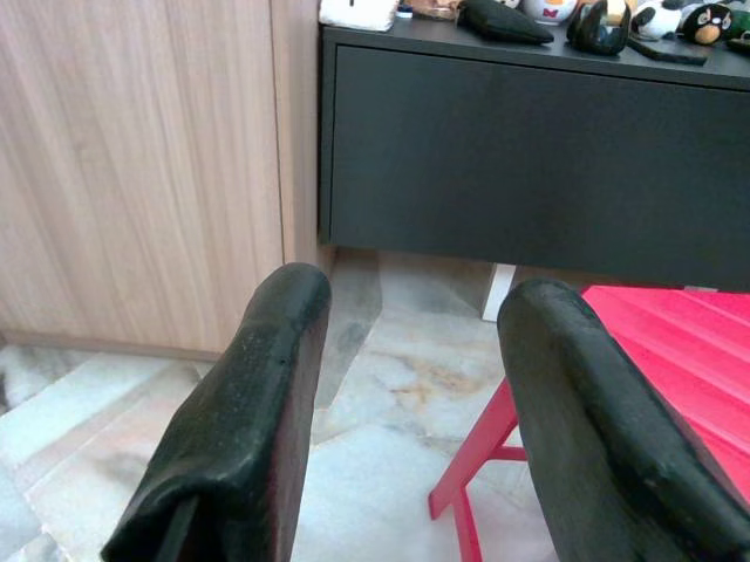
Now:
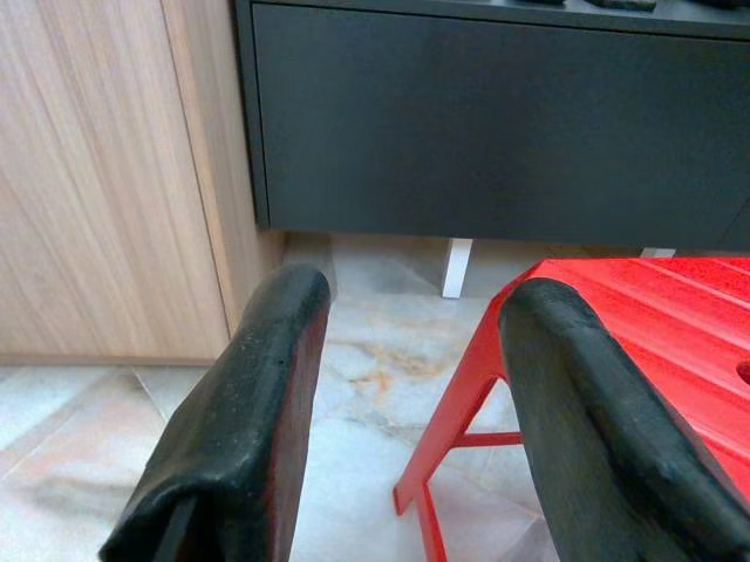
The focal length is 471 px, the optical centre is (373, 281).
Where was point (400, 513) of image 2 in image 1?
[434, 518]
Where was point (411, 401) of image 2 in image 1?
[449, 415]
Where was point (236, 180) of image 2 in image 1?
[307, 198]
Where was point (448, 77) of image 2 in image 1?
[506, 117]
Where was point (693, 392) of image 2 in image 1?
[722, 408]
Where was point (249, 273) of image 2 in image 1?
hidden
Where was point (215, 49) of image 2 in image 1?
[304, 84]
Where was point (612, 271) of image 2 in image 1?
[654, 299]
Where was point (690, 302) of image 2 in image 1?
[725, 332]
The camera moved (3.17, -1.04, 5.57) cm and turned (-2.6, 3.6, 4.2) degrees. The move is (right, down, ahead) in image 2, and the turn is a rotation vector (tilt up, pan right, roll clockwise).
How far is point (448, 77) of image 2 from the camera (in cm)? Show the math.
In image 1: (506, 117)
Lens distortion: small
Without the rotation = (506, 117) rotated by (2.6, -3.6, -4.2) degrees = (464, 87)
Shift in x = 464 - 448 = 16 px
Pixels from centre = 464 - 373 = 91 px
Depth = (focal length × move right - pixels from centre × move ahead) / shift = (471 × 3.17 - 91 × 5.57) / 16 = (1493.07 - 506.87) / 16 = 986.2 / 16 = 61.6 cm
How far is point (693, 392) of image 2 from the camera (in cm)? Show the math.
In image 1: (722, 408)
Lens distortion: too large to triangulate
Depth ≈ 26.3 cm
